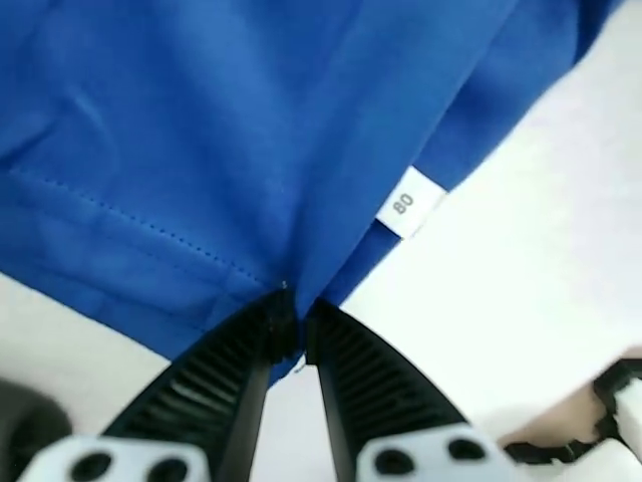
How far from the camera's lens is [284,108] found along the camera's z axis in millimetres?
109

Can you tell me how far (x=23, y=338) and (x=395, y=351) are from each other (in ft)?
0.358

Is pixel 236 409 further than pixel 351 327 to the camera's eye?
No

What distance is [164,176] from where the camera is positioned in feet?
0.381

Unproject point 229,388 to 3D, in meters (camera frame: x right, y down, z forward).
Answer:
(-0.018, 0.030, 0.092)

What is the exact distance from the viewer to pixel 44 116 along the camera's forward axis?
107 mm

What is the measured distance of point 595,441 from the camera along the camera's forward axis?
0.194 m

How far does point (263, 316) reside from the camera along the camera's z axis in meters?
0.119

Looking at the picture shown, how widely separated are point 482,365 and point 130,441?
0.396 feet

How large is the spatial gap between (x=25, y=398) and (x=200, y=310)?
2.39 inches

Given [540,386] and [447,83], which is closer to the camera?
[447,83]

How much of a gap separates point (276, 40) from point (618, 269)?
0.124 metres

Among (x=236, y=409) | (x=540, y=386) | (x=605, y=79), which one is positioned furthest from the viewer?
(x=540, y=386)

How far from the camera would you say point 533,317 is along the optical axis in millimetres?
150

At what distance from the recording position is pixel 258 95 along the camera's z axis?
10.7 cm

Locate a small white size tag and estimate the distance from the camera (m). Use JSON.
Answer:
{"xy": [403, 204], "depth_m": 0.122}

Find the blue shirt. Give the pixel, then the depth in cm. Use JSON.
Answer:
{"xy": [202, 151], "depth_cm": 11.3}

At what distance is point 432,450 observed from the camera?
0.074 metres

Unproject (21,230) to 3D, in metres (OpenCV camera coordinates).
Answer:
(-0.076, -0.003, 0.116)
